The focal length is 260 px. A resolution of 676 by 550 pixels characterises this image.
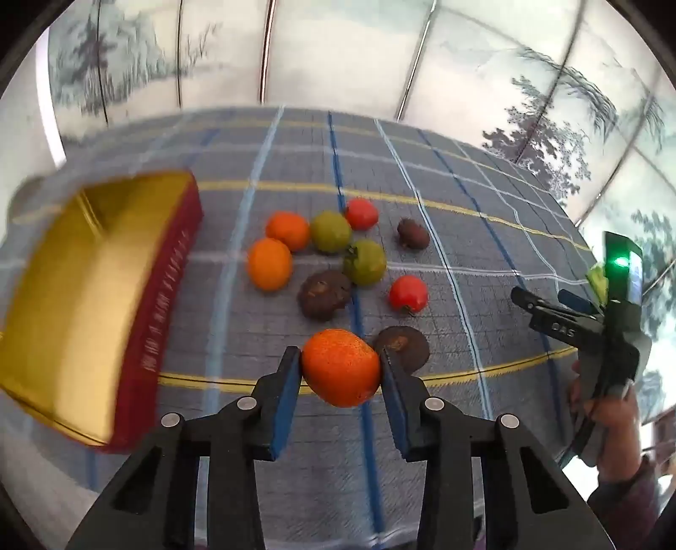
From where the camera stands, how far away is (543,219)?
38.0 centimetres

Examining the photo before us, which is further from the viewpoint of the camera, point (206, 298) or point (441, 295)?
point (441, 295)

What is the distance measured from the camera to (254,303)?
0.173m

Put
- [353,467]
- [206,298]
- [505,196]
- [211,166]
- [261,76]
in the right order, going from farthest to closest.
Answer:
[261,76], [505,196], [211,166], [206,298], [353,467]

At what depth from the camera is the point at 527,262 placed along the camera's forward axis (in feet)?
0.893

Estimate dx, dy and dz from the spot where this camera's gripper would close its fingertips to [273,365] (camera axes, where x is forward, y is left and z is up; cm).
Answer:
(1.9, 3.9, -1.3)

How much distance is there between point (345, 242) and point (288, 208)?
74 mm

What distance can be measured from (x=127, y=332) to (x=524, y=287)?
1.154 feet

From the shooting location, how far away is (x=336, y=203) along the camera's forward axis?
25.4cm

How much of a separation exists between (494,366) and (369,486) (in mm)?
133

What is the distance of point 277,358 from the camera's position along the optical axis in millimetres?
153

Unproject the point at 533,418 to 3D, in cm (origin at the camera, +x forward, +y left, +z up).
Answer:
(15.1, -16.3, -11.0)

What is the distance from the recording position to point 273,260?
166mm

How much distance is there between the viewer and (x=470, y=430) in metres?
0.064

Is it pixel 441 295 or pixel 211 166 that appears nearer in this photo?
pixel 441 295

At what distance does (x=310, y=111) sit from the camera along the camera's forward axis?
1.445ft

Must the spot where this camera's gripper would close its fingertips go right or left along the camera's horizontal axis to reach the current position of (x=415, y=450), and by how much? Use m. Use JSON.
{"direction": "right", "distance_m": 0.022}

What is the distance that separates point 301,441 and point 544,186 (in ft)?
2.807

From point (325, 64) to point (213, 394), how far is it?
918mm

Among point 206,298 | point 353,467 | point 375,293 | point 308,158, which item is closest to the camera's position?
point 353,467

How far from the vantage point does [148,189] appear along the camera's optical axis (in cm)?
17.4

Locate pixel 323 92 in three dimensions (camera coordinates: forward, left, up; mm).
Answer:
(697, 54, 655)

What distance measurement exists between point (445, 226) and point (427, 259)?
2.77 inches

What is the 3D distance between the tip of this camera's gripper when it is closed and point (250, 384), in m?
0.058

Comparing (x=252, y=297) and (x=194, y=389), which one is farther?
(x=252, y=297)

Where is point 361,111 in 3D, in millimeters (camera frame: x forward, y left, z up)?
(762, -77, 615)

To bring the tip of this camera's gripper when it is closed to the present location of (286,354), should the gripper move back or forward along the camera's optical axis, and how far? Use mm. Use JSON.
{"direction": "back", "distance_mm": 23}
